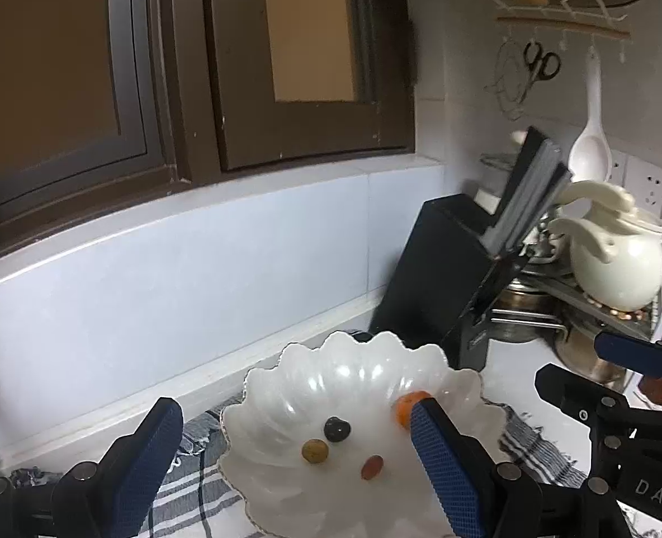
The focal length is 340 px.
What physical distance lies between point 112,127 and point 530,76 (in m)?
0.609

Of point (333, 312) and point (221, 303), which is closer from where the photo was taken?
point (221, 303)

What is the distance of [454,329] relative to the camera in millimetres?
384

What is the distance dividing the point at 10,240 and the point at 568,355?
78.6cm

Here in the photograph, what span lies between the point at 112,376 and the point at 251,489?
200mm

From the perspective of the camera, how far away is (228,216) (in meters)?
0.349

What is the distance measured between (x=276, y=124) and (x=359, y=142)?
149 millimetres

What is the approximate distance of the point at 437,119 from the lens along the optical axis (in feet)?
1.761

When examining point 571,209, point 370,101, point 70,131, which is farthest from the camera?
point 370,101

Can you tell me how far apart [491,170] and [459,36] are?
0.813 ft

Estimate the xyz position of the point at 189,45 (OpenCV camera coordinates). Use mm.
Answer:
(-150, -264, 310)

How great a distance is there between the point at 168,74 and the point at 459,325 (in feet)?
1.477

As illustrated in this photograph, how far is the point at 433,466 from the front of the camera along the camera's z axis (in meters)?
0.090

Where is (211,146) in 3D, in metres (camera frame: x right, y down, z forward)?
(-0.137, -0.149, 0.374)

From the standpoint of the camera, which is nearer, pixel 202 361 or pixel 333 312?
pixel 202 361

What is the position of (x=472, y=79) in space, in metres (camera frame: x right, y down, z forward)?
(0.257, -0.342, 0.510)

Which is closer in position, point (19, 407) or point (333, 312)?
point (19, 407)

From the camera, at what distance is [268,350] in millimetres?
433

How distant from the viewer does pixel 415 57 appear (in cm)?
50.9

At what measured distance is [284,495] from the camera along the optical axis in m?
0.275

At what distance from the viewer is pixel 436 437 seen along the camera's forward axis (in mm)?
91

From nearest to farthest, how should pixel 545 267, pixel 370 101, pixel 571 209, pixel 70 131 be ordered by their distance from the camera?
pixel 70 131
pixel 571 209
pixel 545 267
pixel 370 101

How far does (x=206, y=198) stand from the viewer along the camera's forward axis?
0.347m
